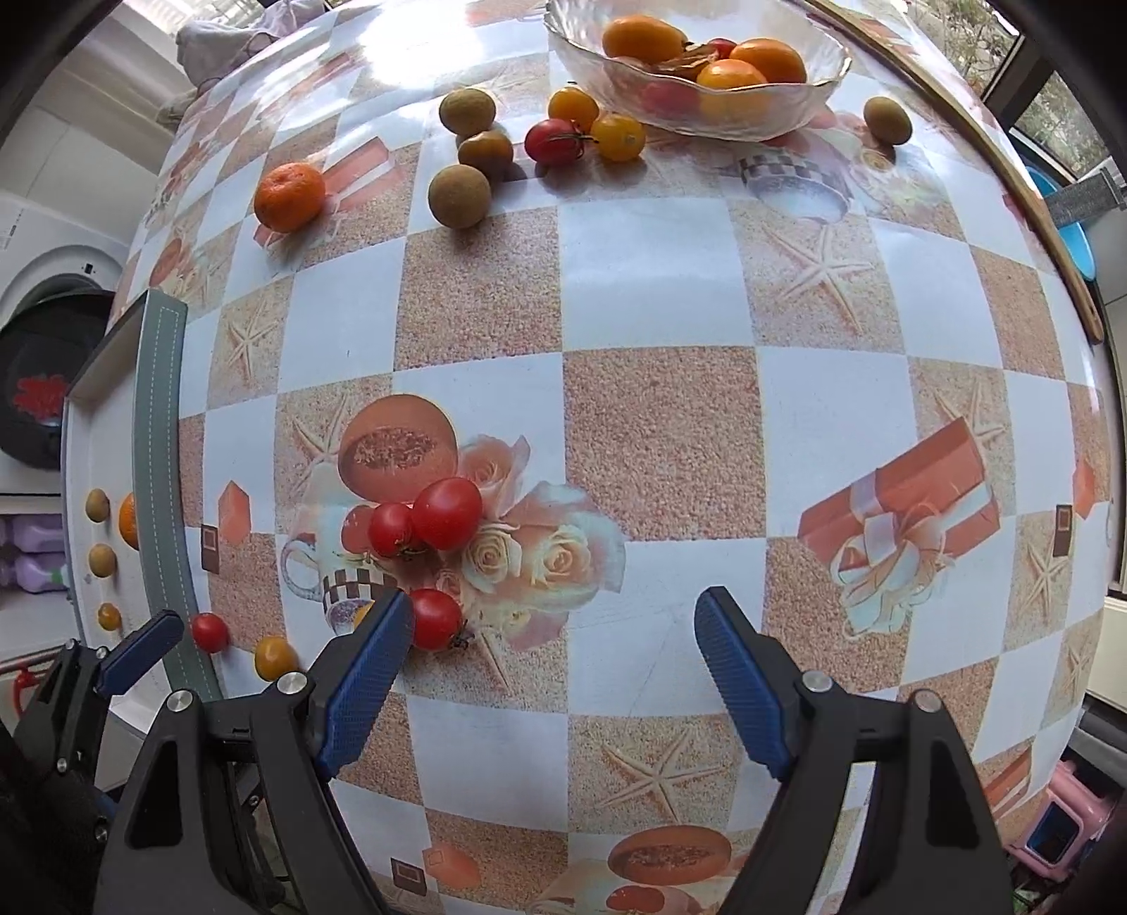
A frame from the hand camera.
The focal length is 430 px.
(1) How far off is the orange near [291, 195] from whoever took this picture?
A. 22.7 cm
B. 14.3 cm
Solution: B
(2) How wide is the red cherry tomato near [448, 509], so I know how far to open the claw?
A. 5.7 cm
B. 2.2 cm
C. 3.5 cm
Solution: B
